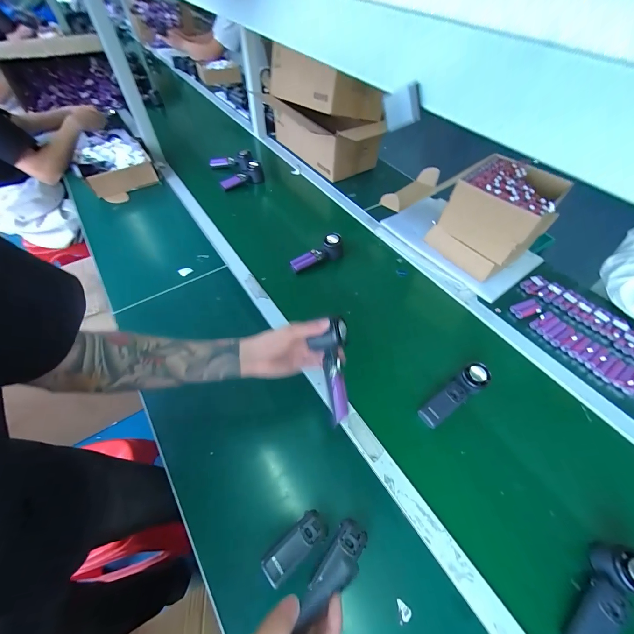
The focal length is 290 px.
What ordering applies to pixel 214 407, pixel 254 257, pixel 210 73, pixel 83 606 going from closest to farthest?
pixel 83 606
pixel 214 407
pixel 254 257
pixel 210 73

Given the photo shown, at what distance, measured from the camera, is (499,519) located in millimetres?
514

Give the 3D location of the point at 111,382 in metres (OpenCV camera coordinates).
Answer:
(-0.271, 0.087, 0.376)

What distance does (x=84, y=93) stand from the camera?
1283 mm

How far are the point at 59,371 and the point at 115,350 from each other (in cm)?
5.8

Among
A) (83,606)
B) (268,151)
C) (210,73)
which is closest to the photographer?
(83,606)

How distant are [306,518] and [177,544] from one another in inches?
26.02

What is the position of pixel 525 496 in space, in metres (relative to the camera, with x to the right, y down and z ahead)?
(0.372, 0.319, 0.507)

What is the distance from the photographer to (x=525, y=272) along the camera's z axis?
78.4 centimetres

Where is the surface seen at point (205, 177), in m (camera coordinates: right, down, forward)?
(-0.478, -0.600, 1.225)

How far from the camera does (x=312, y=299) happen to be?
0.820 meters

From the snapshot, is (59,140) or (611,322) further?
(59,140)

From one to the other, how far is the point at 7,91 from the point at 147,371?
82.42 inches

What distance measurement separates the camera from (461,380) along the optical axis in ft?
1.899

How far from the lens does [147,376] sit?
388 mm

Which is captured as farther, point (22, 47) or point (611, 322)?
point (22, 47)

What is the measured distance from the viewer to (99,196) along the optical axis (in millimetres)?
939

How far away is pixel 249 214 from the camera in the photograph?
1.263 m

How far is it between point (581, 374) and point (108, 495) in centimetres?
99.1

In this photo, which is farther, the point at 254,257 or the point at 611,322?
the point at 254,257

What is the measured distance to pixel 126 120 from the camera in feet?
4.184

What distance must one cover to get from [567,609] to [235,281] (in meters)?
0.844

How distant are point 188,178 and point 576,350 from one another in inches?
60.31
